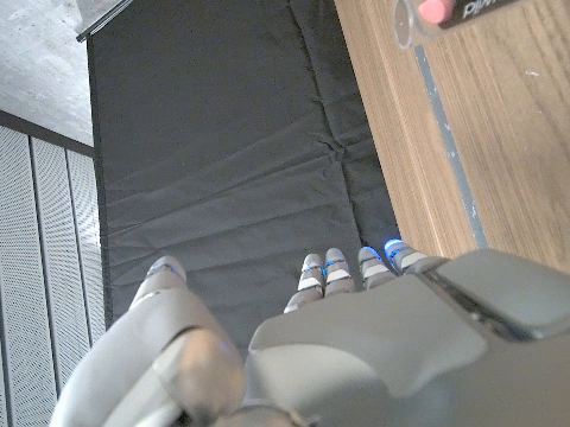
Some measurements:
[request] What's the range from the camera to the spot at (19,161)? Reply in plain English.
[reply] Depth: 1222 millimetres.
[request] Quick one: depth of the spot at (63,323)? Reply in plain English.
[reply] It's about 1204 millimetres away.
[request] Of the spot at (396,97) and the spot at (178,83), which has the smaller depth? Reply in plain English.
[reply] Closer: the spot at (396,97)
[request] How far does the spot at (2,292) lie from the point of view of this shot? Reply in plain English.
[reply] Its depth is about 1007 millimetres.
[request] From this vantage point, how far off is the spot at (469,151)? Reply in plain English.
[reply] The depth is 229 millimetres.
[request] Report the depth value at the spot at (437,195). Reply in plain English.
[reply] Approximately 307 millimetres.
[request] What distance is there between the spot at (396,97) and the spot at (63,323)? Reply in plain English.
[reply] Straight line: 1629 millimetres.
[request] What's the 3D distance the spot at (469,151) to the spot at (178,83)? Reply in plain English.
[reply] The distance is about 813 millimetres.
